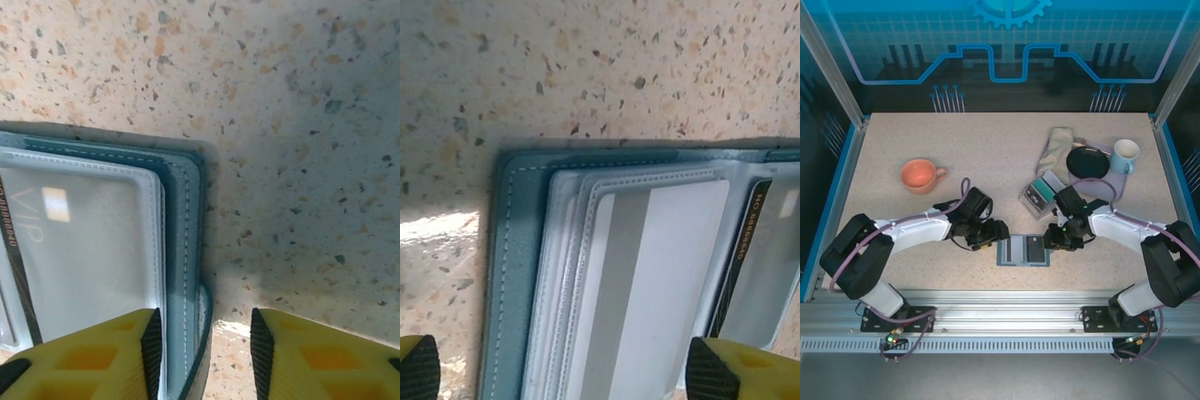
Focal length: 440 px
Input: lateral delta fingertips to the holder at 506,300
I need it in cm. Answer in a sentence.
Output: The side-to-side move that centers the gripper on the holder at 506,300 is 1.5 cm left.
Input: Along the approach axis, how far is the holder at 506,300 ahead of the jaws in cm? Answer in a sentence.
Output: Measured along the approach axis, the fingertips are short of the holder at 506,300 by 2.1 cm.
